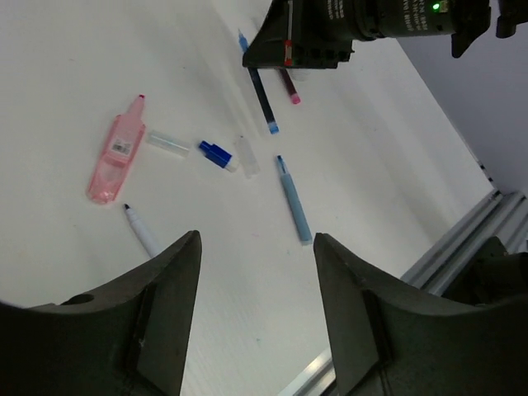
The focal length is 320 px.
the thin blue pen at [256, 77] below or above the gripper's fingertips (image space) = Above.
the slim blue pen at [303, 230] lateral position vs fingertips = 0.04m right.
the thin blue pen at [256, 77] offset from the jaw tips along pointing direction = 0.25m.
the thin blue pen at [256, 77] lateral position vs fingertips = 0.01m left.
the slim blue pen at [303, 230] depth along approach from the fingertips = 0.11m.
